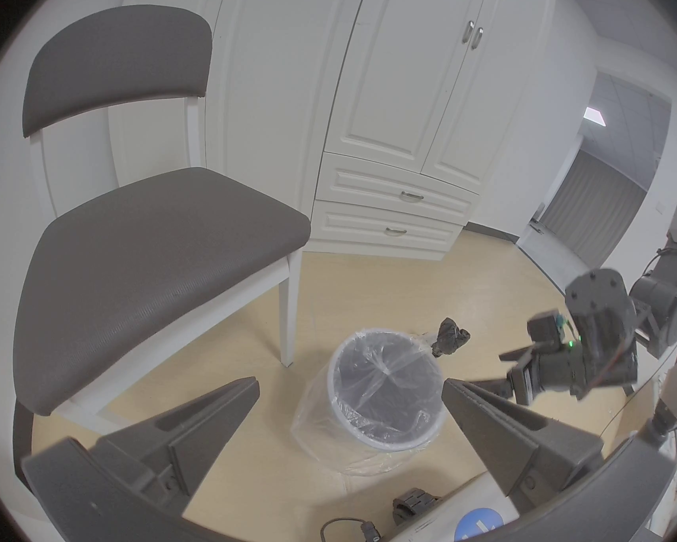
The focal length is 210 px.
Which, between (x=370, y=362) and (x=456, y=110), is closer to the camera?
(x=370, y=362)

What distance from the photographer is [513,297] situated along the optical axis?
3.512 ft

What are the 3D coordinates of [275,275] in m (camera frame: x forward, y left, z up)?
(0.281, 0.088, -0.007)

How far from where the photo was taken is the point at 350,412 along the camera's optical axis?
0.29 meters

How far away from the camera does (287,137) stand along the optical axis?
59.9cm

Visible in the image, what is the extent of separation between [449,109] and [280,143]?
629 mm

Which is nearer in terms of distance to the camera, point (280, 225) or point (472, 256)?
point (280, 225)

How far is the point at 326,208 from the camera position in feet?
2.65

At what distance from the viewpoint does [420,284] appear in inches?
37.11

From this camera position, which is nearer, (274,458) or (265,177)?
(274,458)

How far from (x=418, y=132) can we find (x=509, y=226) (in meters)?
1.96

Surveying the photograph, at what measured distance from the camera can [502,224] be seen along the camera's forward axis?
5.786 feet

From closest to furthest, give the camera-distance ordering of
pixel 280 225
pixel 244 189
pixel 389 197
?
pixel 280 225, pixel 244 189, pixel 389 197

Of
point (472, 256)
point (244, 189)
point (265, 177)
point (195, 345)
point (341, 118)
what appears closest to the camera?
point (244, 189)

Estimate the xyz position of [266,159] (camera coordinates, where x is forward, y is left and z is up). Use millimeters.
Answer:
(637, 247, 382)

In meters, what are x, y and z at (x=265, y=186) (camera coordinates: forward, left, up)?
(0.702, 0.266, 0.309)

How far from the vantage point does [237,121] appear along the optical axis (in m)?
0.53

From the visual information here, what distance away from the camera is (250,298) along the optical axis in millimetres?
255

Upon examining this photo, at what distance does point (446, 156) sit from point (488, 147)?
0.23 meters

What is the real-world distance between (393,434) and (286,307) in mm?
295

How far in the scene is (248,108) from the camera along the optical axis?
51.1 centimetres

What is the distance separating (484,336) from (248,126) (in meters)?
1.23

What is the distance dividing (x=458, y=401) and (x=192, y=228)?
10.91 inches
